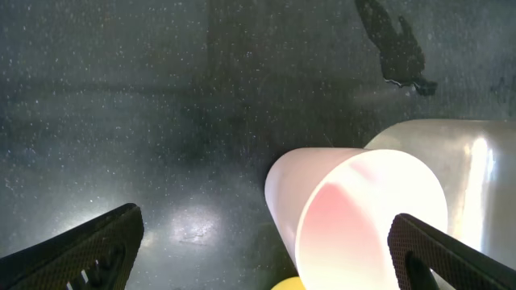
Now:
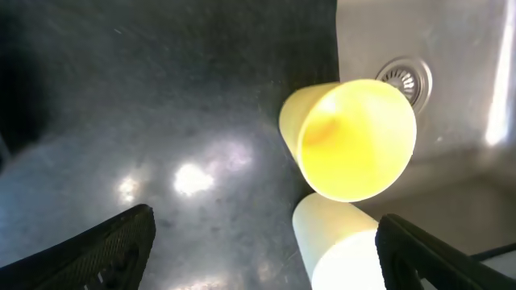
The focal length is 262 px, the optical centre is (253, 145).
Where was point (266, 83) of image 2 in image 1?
[256, 263]
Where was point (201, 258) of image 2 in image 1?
out of view
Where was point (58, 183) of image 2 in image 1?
out of view
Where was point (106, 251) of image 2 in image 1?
on the gripper
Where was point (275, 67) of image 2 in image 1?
[268, 248]
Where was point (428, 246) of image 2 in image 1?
on the gripper
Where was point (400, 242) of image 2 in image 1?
on the gripper
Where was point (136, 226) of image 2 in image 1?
on the gripper
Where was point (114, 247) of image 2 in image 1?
on the gripper
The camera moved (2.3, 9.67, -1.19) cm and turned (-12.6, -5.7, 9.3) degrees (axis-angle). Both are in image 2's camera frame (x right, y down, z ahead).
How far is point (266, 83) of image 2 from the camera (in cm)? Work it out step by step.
Same point in image 1: (256, 263)
Lens distortion: small
Without the rotation = (256, 263) rotated by (12.6, 5.7, -9.3) degrees = (295, 196)
Parallax in y = 196 - 83 = 113 px
Pixels from centre = 196 - 145 = 51 px
Depth = (focal length × move down - pixels from centre × move ahead) / parallax = (262 × 9.67 - 51 × (-1.19)) / 113 = (2533.54 - (-60.69)) / 113 = 2594.23 / 113 = 23.0 cm
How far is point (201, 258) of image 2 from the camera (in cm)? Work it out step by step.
Same point in image 1: out of view, so can't triangulate
Depth by eye ≈ 25.4 cm
